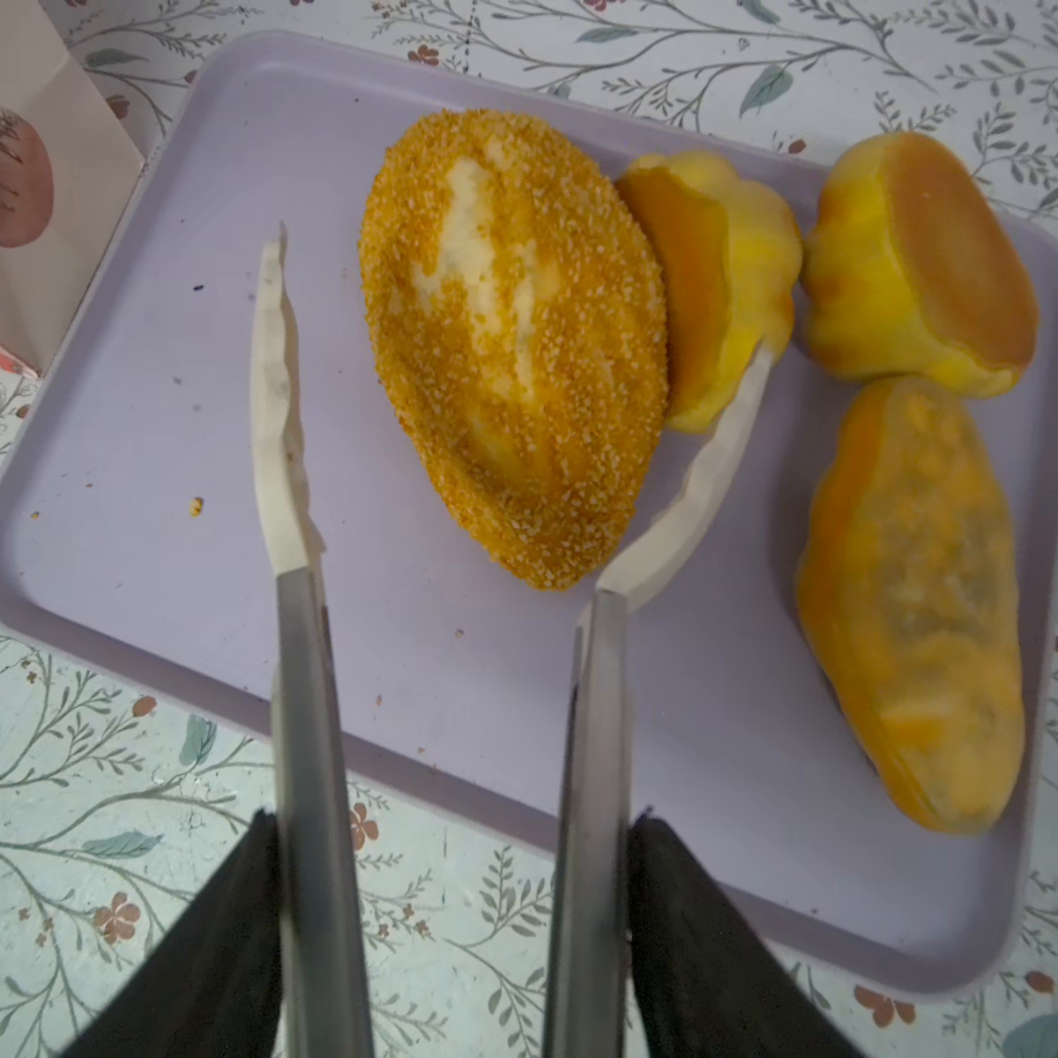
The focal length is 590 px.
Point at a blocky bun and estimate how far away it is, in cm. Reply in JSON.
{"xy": [916, 266], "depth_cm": 18.2}
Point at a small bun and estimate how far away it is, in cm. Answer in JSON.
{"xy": [722, 275], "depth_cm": 17.9}
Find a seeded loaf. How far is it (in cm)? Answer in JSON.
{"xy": [510, 368], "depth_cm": 17.2}
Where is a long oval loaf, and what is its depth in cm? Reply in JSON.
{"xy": [916, 606], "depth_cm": 17.7}
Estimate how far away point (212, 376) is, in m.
0.25
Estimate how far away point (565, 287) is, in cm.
16.6
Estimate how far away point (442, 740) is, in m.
0.21
